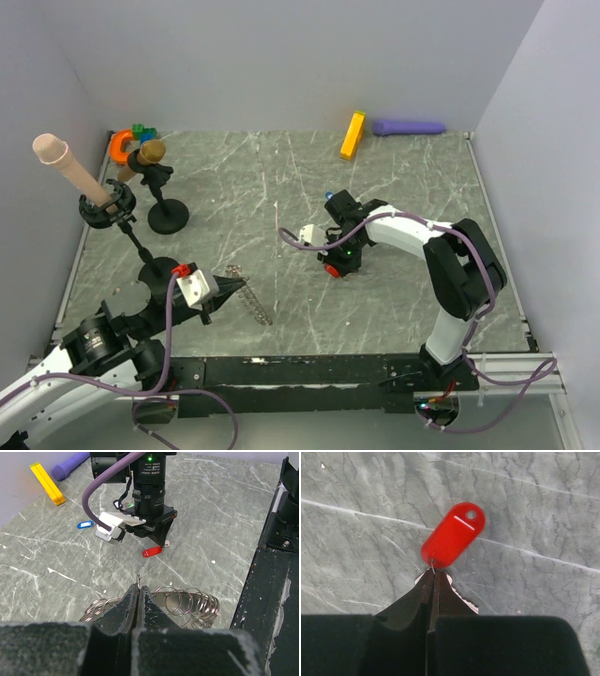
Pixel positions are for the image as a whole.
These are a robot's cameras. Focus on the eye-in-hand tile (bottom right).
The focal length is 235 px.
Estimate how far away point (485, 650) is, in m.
0.03
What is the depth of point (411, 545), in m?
0.15
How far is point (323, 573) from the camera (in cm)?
16.8
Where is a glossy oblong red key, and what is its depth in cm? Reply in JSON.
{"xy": [453, 535], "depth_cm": 13.7}
